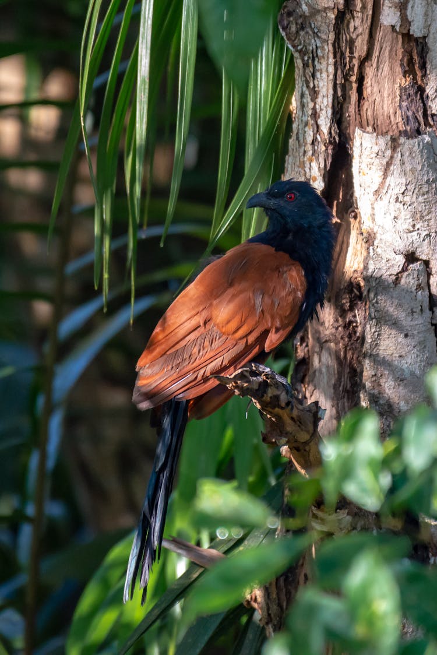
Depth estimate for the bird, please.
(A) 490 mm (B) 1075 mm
B
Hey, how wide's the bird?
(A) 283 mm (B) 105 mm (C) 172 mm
B
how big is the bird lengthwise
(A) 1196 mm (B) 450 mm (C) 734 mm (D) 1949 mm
B
